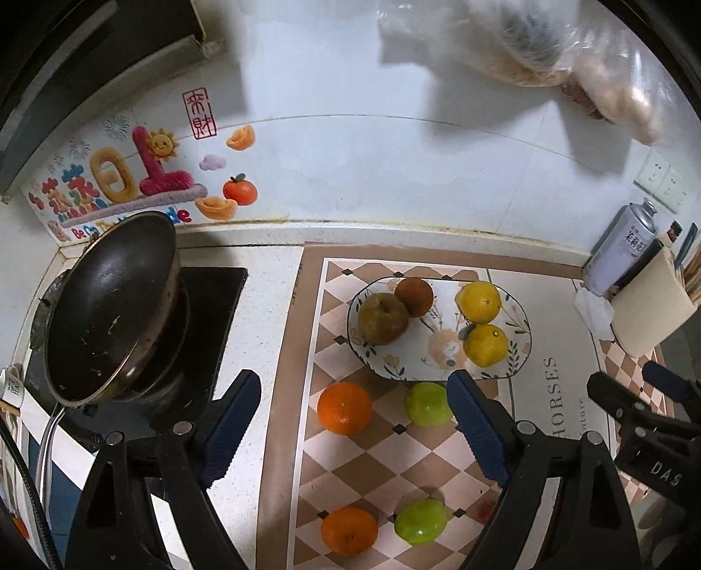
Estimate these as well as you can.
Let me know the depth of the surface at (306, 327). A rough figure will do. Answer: About 377 mm
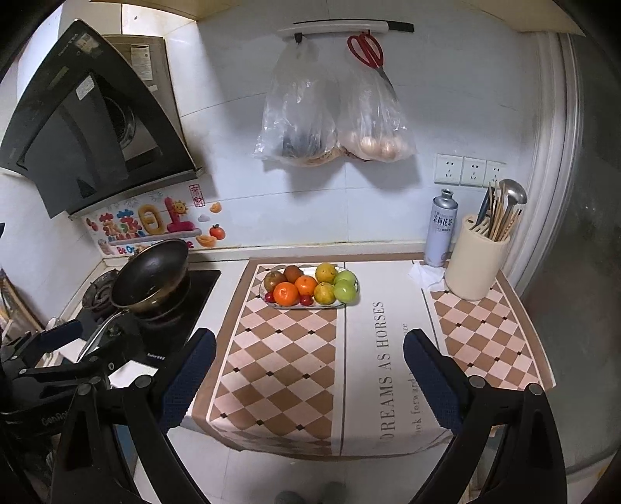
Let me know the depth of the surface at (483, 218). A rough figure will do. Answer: About 502 mm
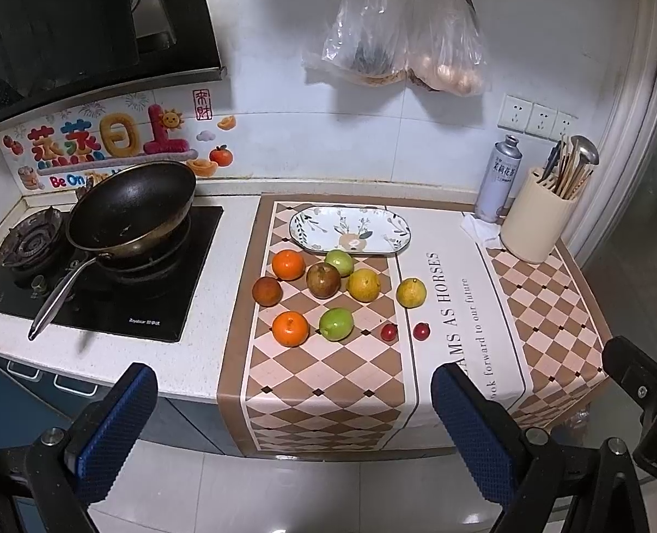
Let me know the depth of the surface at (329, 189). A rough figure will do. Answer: About 862 mm
